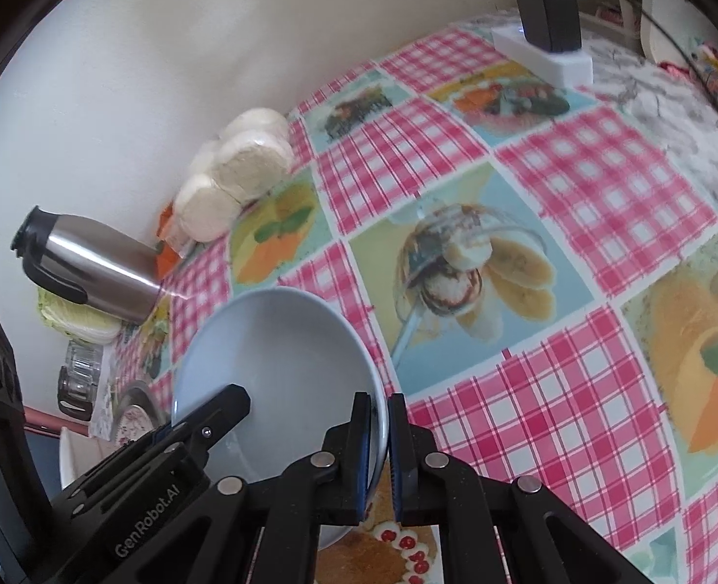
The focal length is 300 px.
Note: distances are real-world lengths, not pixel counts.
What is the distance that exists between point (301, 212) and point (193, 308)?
0.16 metres

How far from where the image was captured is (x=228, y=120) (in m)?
0.39

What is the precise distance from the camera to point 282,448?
0.444 feet

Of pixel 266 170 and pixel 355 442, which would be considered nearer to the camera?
pixel 355 442

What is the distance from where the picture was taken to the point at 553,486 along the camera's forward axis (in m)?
0.09

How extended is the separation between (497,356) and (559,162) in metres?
0.13

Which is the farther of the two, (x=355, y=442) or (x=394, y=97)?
(x=394, y=97)

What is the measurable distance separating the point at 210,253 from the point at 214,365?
21.1cm

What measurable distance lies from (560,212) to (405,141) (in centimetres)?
13.5

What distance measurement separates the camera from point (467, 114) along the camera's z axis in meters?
0.20

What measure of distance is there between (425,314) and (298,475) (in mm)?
115

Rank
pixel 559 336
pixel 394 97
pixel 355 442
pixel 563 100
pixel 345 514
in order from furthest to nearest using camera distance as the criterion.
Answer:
pixel 394 97
pixel 563 100
pixel 559 336
pixel 355 442
pixel 345 514

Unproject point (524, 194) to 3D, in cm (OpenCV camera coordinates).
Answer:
(9.8, -6.2, 15.5)

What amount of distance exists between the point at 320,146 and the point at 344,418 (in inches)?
10.52

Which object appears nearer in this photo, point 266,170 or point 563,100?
point 563,100

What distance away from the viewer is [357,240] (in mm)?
206

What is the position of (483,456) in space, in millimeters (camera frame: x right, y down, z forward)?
(59, 77, 117)

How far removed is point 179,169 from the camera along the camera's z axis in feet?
1.38

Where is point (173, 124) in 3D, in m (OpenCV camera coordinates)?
(-0.296, -0.274, 0.357)

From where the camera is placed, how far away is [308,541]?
0.04 m

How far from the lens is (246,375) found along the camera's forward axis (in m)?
0.15

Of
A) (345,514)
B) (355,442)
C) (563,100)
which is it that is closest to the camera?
(345,514)

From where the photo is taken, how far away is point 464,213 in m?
0.17
